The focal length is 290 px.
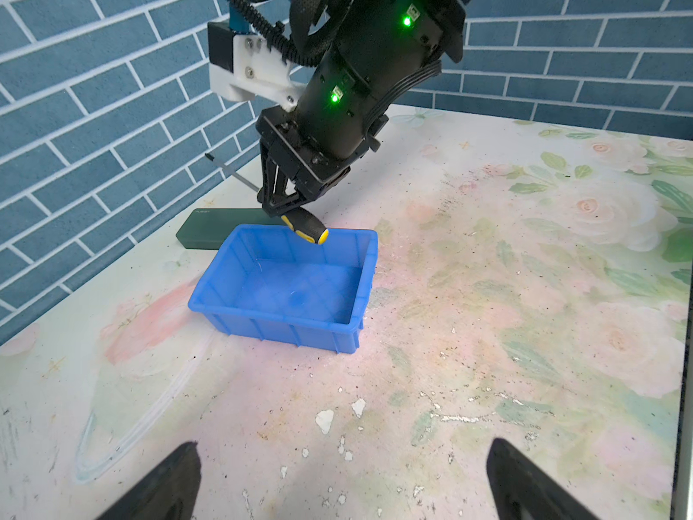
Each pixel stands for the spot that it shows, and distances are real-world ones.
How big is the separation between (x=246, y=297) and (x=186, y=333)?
85 millimetres

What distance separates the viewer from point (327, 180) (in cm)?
22.9

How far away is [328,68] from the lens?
0.201 meters

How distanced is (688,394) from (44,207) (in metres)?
0.786

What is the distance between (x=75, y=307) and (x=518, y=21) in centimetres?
87.6

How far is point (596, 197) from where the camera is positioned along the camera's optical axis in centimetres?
41.6

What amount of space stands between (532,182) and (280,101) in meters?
0.406

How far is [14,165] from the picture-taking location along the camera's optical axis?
0.393 metres

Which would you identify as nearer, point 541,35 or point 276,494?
point 276,494

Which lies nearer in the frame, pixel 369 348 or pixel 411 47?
pixel 411 47

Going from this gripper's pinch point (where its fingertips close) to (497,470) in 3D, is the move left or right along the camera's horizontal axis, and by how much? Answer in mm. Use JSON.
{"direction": "right", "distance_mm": 46}

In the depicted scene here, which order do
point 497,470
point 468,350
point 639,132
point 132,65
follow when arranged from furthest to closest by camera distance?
point 639,132 > point 132,65 > point 468,350 > point 497,470

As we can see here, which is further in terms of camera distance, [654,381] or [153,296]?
[153,296]

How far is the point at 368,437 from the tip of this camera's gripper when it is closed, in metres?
0.199

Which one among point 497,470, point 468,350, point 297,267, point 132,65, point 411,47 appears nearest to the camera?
point 497,470

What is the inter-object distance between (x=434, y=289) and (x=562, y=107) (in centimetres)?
50.2

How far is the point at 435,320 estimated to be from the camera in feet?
1.074

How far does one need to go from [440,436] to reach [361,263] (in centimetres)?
20.5

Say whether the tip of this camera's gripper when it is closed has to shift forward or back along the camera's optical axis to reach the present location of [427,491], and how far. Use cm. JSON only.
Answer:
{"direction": "forward", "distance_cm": 13.9}

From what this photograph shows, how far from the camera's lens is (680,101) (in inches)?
19.28

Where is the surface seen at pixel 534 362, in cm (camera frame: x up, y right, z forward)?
(-9.5, 18.5, 28.3)

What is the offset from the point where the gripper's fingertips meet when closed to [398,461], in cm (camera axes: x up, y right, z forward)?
(-11.0, 4.7, 15.5)

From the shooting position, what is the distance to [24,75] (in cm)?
37.7

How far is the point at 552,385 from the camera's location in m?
0.268

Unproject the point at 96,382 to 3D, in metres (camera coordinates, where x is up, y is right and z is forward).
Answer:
(-0.140, -0.307, 0.347)

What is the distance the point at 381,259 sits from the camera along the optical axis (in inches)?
15.71

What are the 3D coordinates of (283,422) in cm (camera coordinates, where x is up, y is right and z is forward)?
(-15.2, -6.2, 28.3)
